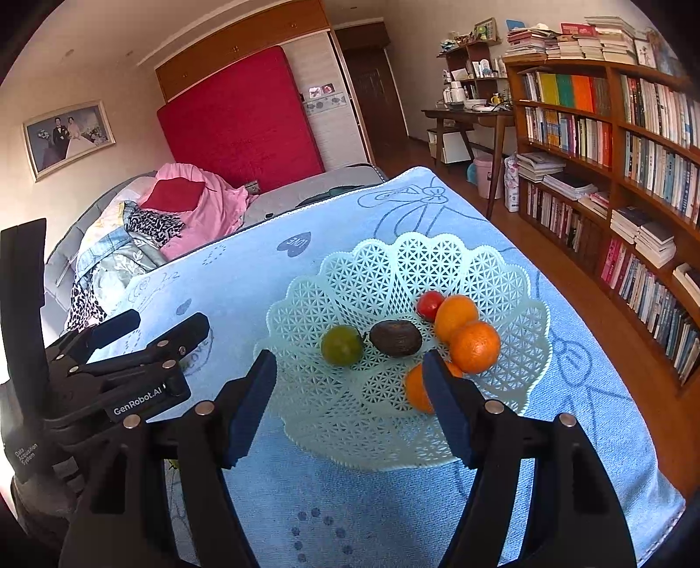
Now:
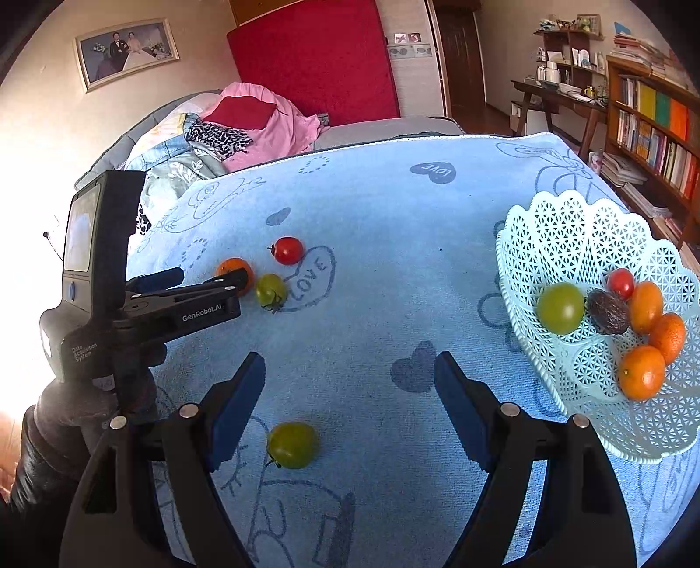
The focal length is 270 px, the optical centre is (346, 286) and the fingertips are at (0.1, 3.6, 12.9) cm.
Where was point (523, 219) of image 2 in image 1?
[310, 282]
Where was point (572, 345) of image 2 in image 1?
[363, 372]
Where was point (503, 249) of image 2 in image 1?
[278, 314]
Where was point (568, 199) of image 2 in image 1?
[364, 248]
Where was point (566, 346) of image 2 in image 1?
[357, 373]
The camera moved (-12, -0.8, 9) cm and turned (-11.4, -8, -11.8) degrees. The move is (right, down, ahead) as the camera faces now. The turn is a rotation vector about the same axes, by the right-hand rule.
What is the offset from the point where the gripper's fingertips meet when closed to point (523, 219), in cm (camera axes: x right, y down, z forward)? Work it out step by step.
In image 1: (310, 282)
Lens distortion: too large to triangulate
Depth ≈ 16.1 cm
Right of the camera ≈ 12.8 cm
Down from the camera ≈ -4.9 cm
Offset = (right, down, depth) - fingertips = (12.8, -4.9, 16.1) - (0.1, 3.6, 12.9) = (12.7, -8.5, 3.2) cm
Between the fingers? no
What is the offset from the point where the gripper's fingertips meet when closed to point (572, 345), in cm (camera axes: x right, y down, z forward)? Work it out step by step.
In image 1: (363, 372)
Lens distortion: too large to triangulate
Depth ≈ 13.2 cm
Right of the camera ≈ 15.3 cm
Down from the camera ≈ 4.0 cm
Offset = (right, down, depth) - fingertips = (15.3, 4.0, 13.2) - (0.1, 3.6, 12.9) = (15.2, 0.4, 0.3) cm
Between the fingers? no
